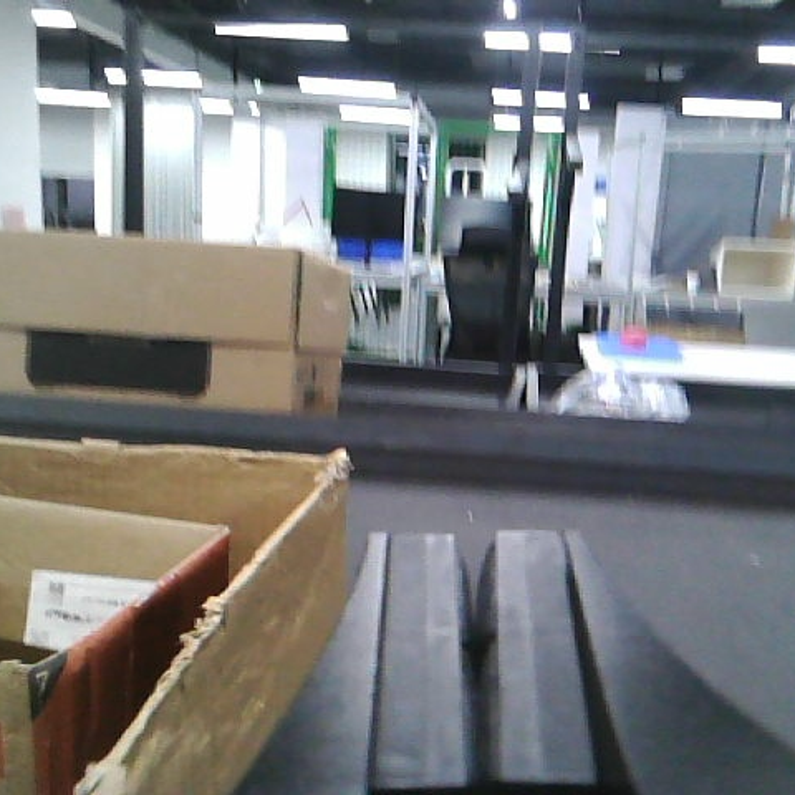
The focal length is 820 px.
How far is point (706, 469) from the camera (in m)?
1.103
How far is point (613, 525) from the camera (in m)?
0.989
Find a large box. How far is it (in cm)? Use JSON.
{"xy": [191, 323], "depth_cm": 112.8}
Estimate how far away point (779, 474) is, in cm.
109.8
